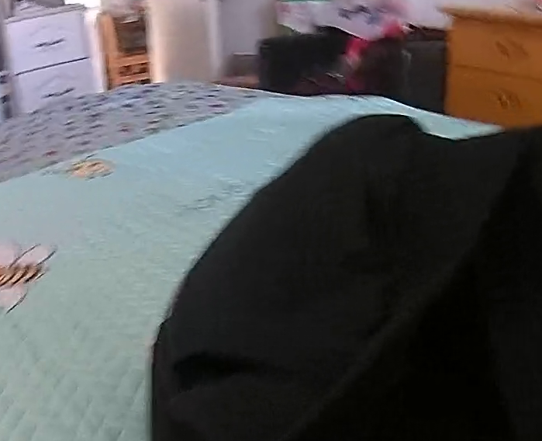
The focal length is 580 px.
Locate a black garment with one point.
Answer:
(384, 312)

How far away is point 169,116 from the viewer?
123.8 centimetres

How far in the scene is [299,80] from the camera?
2.055m

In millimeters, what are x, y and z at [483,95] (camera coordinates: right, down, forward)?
(598, -380, 1561)

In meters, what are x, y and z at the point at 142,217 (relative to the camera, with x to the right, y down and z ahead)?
(-0.149, -0.007, 0.662)

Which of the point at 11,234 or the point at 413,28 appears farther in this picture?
the point at 413,28

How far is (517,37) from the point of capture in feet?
4.674

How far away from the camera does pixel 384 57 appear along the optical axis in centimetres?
174.6

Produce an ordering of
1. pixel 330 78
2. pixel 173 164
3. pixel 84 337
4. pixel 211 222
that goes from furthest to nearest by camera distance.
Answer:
1. pixel 330 78
2. pixel 173 164
3. pixel 211 222
4. pixel 84 337

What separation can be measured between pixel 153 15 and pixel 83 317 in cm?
325.2

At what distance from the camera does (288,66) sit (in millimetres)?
2035

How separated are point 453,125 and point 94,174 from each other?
61.3cm

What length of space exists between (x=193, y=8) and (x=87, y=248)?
2.577 m

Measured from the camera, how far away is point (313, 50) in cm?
208.4

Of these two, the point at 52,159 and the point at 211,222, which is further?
the point at 52,159

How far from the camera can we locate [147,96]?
1502mm

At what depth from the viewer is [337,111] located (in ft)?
3.597

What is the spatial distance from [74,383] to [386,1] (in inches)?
85.91
